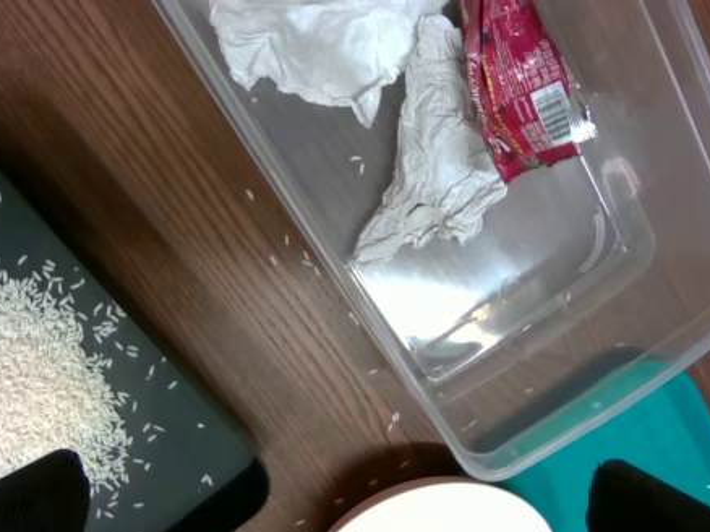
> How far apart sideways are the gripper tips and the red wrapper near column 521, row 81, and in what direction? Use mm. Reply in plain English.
The sideways correction needed to align the end effector with the red wrapper near column 521, row 81 is 98mm right.
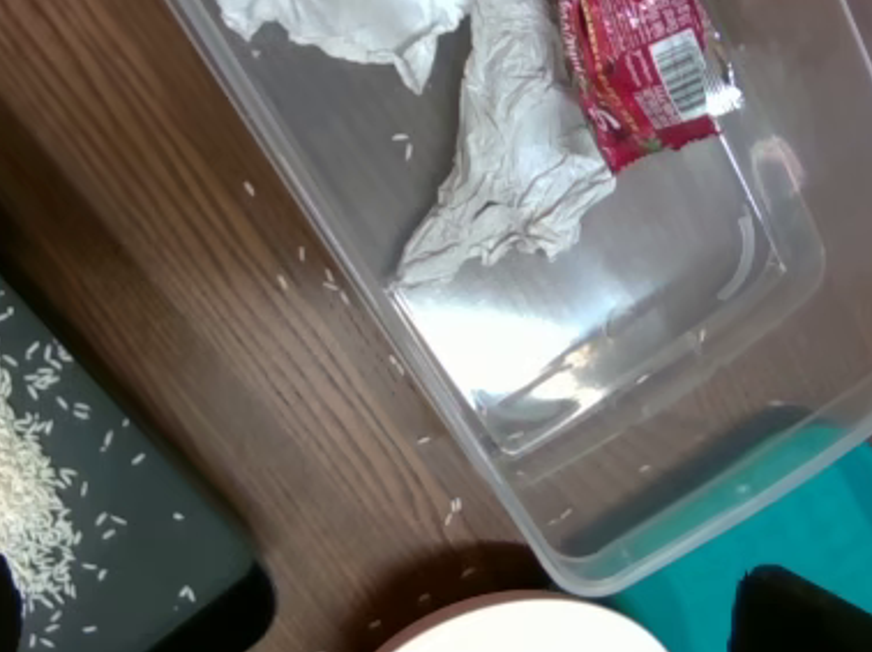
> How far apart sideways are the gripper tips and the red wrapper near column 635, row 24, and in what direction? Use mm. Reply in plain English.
The sideways correction needed to align the end effector with the red wrapper near column 635, row 24 is 96mm right.
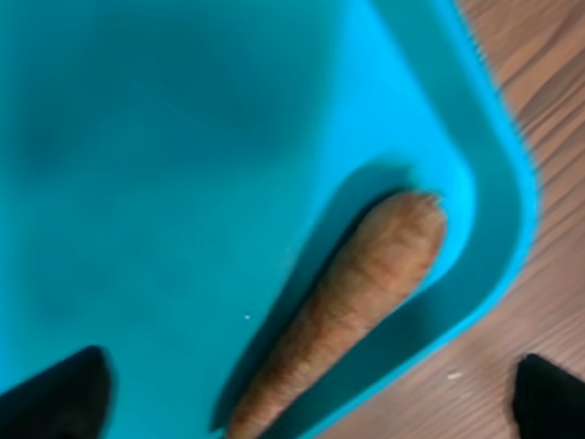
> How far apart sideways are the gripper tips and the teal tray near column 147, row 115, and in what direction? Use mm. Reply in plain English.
The sideways correction needed to align the end effector with the teal tray near column 147, row 115 is 48mm left.
